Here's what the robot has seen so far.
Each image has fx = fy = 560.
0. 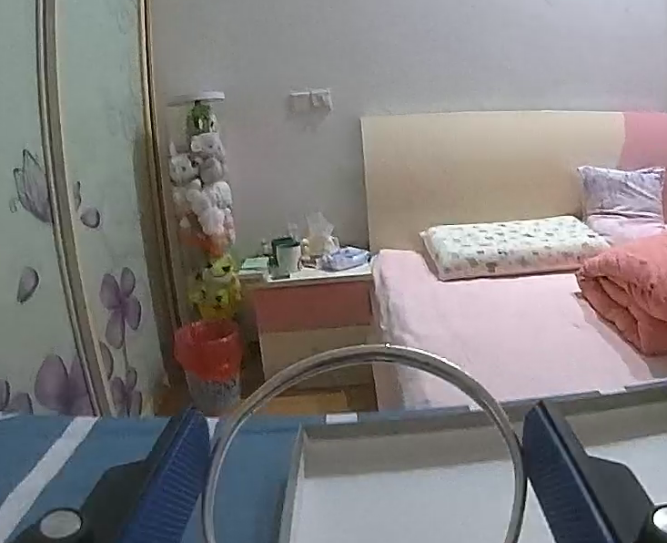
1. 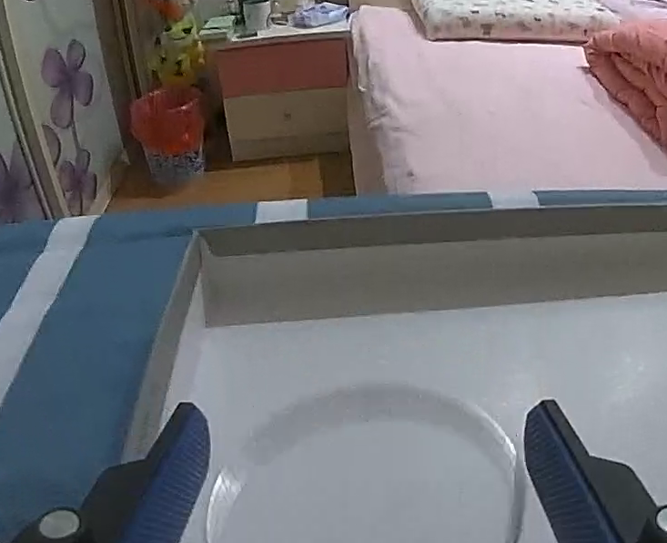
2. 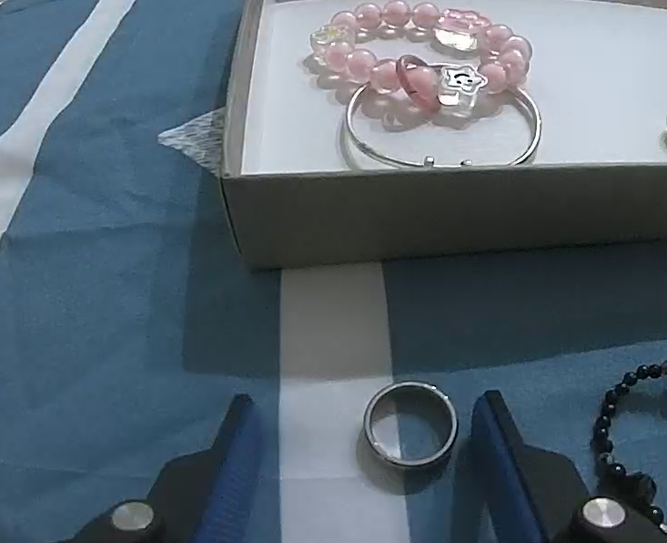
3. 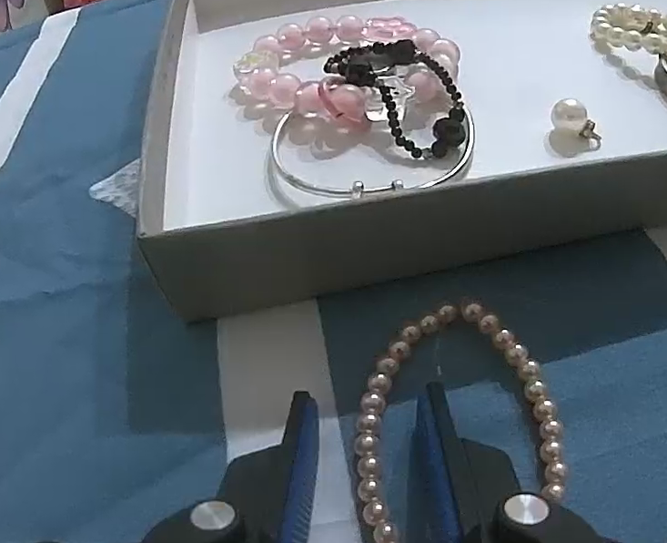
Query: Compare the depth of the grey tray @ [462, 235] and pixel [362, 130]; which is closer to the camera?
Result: grey tray @ [462, 235]
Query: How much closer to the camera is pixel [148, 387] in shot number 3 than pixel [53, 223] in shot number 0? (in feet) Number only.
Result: 4.4
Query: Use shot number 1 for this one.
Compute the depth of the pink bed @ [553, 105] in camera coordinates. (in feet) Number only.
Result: 3.9
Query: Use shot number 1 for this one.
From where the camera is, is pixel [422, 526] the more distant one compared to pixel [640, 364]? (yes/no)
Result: no
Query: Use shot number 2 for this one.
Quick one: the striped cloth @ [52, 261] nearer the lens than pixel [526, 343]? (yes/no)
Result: no
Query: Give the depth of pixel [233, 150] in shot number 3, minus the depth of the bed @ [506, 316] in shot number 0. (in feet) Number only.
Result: -4.4
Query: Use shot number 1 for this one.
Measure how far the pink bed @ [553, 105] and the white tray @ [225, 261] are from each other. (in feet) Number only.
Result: 3.8
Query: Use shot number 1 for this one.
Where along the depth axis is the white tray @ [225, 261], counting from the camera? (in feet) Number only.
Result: 0.8
